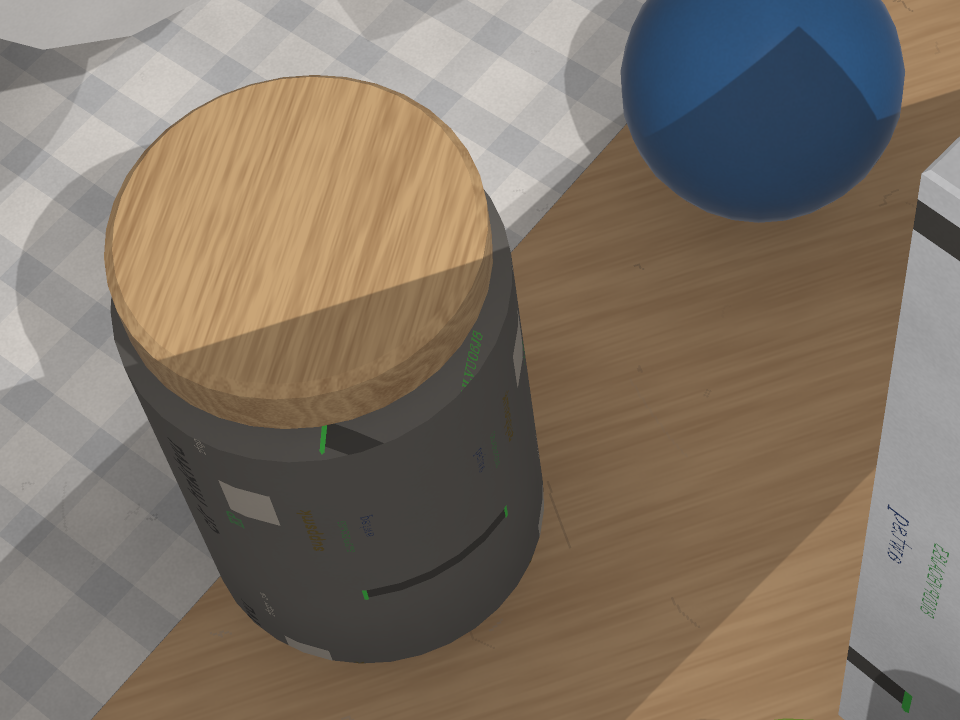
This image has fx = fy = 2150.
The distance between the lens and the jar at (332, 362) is 38 cm.
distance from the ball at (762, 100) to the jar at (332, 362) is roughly 15 cm
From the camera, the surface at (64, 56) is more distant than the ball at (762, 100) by 10 cm.
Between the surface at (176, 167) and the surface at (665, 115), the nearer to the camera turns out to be the surface at (176, 167).
